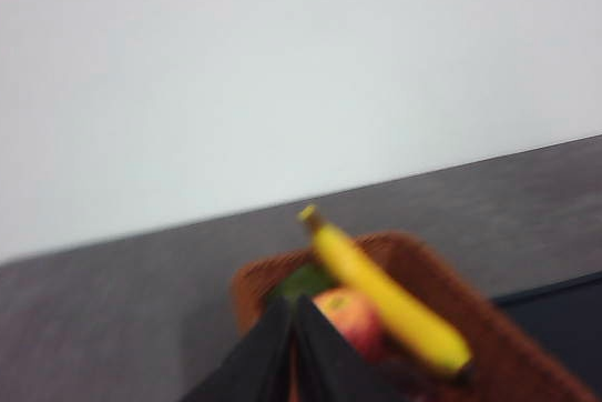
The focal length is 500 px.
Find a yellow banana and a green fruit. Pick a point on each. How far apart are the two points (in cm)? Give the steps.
Yellow banana: at (419, 328), depth ≈ 40.0 cm
Green fruit: at (308, 280), depth ≈ 45.7 cm
Offset across the image ≈ 9.0 cm
Depth offset = 45.7 - 40.0 = 5.7 cm
Total distance = √(offset across the image² + depth offset²) = √(9.0² + 5.7²) = 10.7 cm
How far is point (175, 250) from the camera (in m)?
0.681
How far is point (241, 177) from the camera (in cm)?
74.7
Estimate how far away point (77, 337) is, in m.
0.528
